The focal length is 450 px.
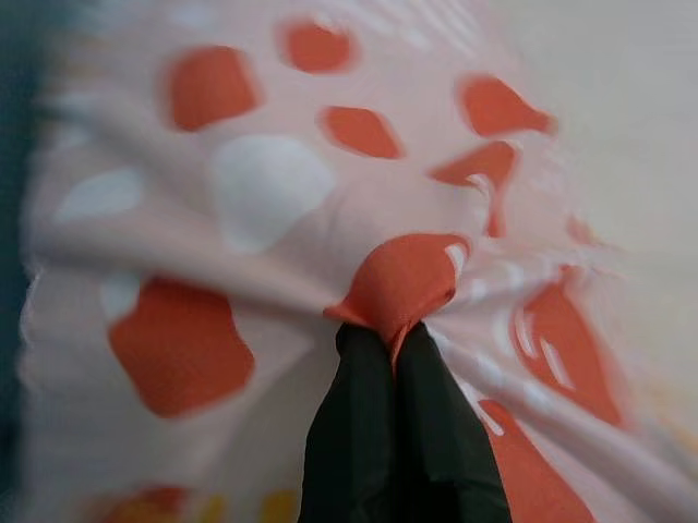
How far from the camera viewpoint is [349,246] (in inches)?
4.11

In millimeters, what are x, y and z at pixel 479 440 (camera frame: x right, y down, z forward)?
(20, 28, 70)

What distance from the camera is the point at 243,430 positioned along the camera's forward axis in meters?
0.100

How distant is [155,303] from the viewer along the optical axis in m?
0.107

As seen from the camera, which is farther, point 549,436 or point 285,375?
point 549,436

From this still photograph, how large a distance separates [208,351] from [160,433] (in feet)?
0.066

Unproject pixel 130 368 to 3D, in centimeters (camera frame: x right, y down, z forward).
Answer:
(-5.1, 2.5, 10.2)

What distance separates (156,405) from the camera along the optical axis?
0.328ft

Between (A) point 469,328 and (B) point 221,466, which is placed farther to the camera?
(A) point 469,328

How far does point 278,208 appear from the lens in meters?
0.108

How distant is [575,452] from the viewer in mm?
127

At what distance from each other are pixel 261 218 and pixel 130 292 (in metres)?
0.037

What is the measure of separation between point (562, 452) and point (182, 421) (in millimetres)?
104

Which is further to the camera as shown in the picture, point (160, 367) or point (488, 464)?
point (160, 367)

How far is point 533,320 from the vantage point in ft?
0.473

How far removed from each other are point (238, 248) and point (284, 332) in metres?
0.023

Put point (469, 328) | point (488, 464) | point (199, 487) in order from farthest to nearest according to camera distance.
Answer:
point (469, 328)
point (199, 487)
point (488, 464)

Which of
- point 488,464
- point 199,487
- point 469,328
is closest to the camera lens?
point 488,464

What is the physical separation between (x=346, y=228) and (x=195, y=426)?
5.7cm

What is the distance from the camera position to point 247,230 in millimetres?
109

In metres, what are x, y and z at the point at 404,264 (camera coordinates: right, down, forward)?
(0.011, 0.001, 0.097)

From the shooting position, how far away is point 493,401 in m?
0.120
